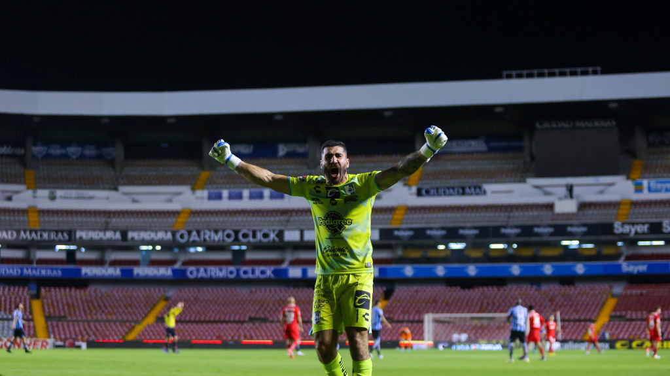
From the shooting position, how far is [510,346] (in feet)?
78.2

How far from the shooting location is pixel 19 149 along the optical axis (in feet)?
179

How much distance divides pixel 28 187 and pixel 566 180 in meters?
35.3

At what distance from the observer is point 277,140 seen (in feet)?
183

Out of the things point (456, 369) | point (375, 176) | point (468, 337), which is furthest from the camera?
point (468, 337)

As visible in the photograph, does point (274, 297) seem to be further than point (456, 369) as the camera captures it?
Yes

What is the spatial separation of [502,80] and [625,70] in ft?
37.9

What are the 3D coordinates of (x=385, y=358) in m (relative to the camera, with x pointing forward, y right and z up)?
(27.33, 1.76, -5.94)

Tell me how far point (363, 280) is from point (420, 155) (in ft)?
4.49

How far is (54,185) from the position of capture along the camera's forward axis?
173ft

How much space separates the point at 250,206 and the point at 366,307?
148 ft

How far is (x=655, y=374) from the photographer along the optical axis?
658 inches

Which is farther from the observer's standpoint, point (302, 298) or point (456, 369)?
point (302, 298)

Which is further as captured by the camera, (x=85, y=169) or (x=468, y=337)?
(x=85, y=169)

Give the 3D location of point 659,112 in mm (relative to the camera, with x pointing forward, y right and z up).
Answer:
(50438, 20812, 4830)

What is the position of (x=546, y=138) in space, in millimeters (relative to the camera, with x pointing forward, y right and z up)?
(50125, 13504, 3172)

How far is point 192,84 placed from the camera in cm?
5750

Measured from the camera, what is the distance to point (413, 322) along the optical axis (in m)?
43.7

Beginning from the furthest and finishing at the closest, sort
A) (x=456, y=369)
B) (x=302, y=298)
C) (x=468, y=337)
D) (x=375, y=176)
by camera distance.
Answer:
(x=302, y=298), (x=468, y=337), (x=456, y=369), (x=375, y=176)

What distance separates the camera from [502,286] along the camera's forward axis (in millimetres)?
47375

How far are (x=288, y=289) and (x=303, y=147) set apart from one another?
36.3ft

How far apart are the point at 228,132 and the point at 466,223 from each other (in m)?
18.6

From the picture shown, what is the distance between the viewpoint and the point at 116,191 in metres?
53.8
